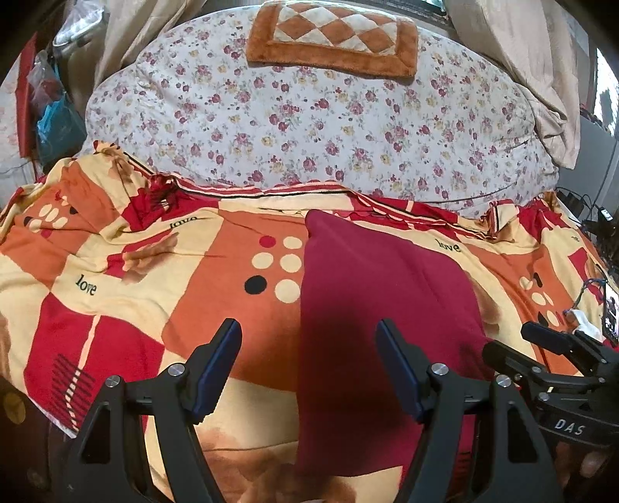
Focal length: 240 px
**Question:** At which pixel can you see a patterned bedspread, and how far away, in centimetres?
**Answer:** (x=116, y=279), 26.8 cm

